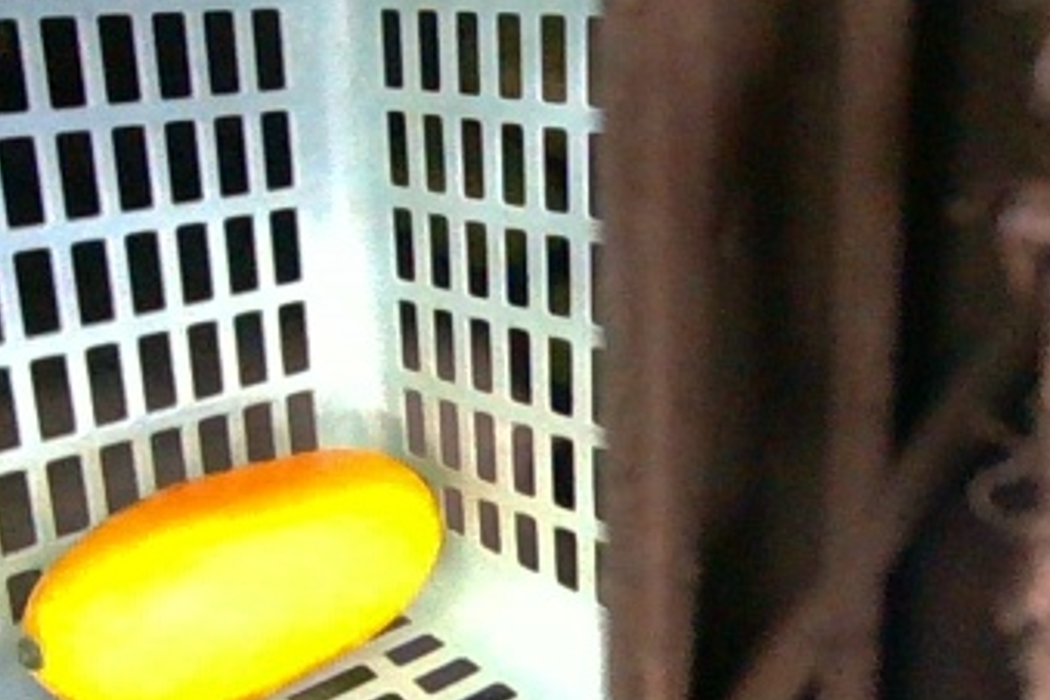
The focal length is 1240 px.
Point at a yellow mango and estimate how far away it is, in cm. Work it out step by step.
Position in the image: (233, 583)
Edges: (28, 665), (438, 507)
Apparent size = √((438 - 28)² + (665 - 507)²) = 439 px
Physical size ≈ 11.0 cm
Distance from the camera = focal length × physical size / apparent size = 1240 × 11.0 / 439 = 31.1 cm
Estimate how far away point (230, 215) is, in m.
0.321
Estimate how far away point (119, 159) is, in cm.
30.4
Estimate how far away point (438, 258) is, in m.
0.328
